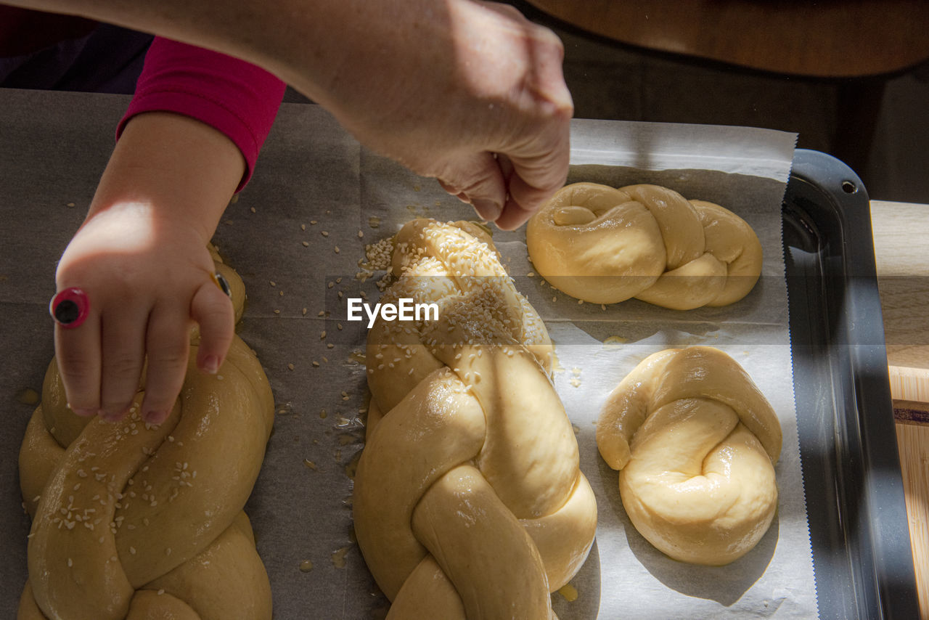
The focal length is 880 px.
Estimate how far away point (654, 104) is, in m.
0.74
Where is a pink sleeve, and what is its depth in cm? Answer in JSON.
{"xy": [209, 93], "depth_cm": 36.9}
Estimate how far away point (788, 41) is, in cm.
73.4
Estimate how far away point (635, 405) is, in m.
0.51
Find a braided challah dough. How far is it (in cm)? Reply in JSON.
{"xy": [643, 246], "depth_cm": 53.5}
